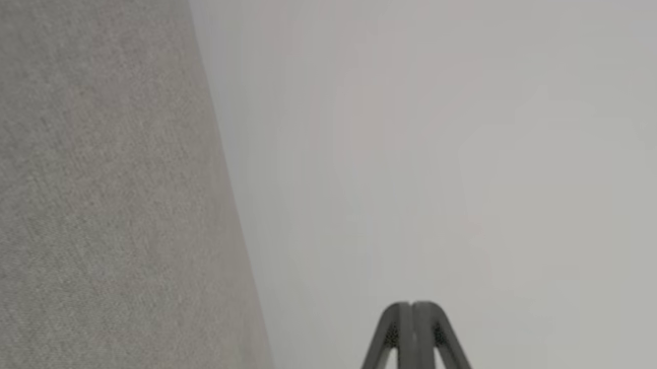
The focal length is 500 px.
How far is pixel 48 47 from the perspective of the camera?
229 millimetres

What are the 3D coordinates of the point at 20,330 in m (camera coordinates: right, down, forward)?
(-0.111, 0.054, 0.197)

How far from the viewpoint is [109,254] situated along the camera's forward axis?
250mm

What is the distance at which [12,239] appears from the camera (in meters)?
0.199

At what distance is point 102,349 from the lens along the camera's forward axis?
0.237 meters

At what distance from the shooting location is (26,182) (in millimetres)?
209

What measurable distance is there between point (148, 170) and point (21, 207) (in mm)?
91

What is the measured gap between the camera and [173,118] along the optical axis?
1.083 feet

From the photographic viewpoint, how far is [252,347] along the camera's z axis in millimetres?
438

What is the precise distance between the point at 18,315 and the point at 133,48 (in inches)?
6.08

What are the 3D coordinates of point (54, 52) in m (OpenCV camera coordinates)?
(-0.111, -0.054, 0.232)

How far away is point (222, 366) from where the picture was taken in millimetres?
365

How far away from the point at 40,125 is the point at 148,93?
90mm

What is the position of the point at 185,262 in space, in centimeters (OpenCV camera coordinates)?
(-8.6, 4.7, 32.2)

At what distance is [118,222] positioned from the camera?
10.27 inches
